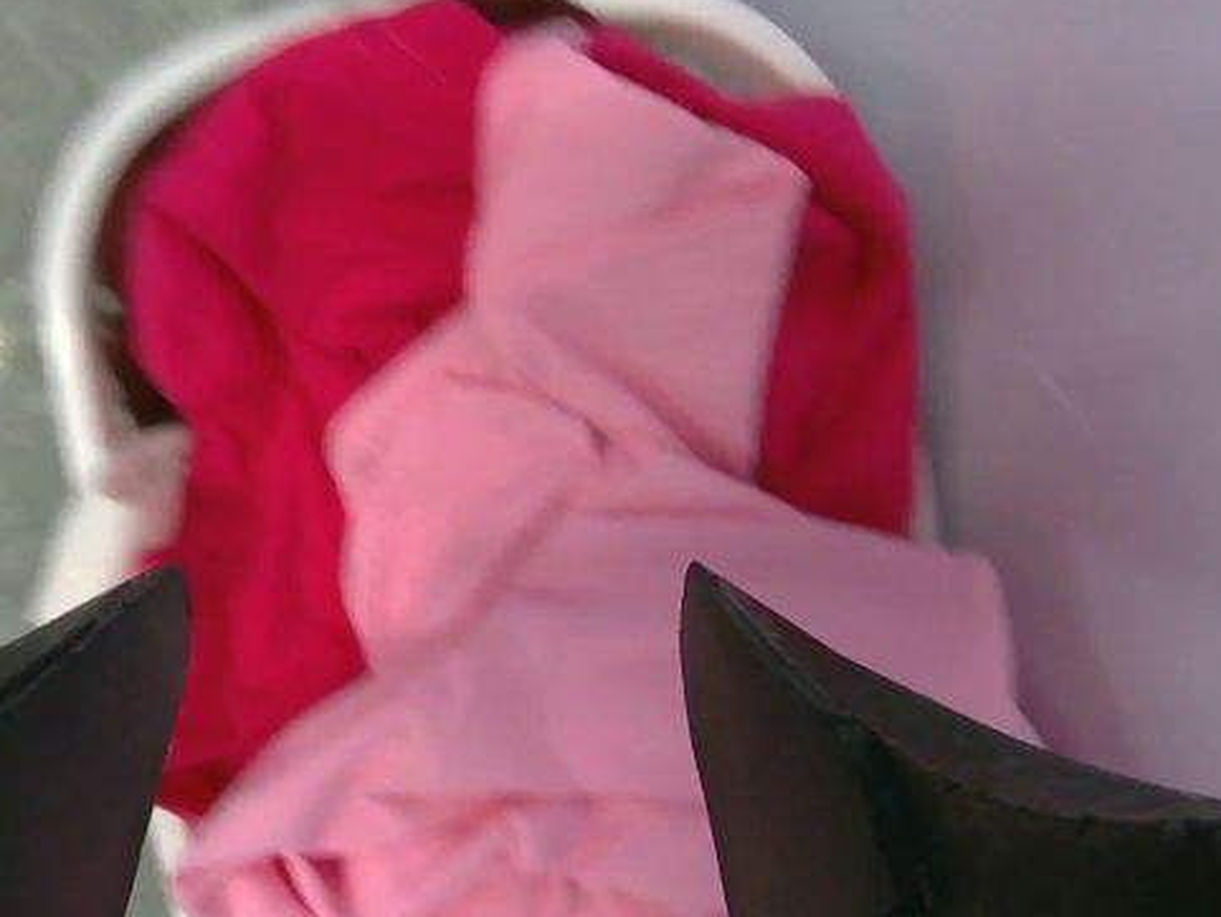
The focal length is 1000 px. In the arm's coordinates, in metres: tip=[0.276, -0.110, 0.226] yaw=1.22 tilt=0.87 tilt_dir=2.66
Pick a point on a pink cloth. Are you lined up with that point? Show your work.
Pink cloth: pixel (477, 827)
Spot straight below the gripper: (387, 529)
Error right in the image ≈ 0.018 m
Error up in the image ≈ -0.064 m
Image right, in the arm's axes = (cos(yaw), sin(yaw)) = (cos(1.22), sin(1.22)) = (0.344, 0.939)
Image up, in the arm's axes = (-sin(yaw), cos(yaw)) = (-0.939, 0.344)
Move = error right × image right + error up × image up = 0.018 × (0.344, 0.939) + (-0.064) × (-0.939, 0.344) = (0.066, -0.005) m
Target = tip + move = (0.276, -0.110) + (0.066, -0.005) = (0.342, -0.115) m
Length of the move = √(0.066² + (-0.005)²) = 0.066 m
Lined up (within 0.02 m)? 0.066 ≥ 0.02, so no
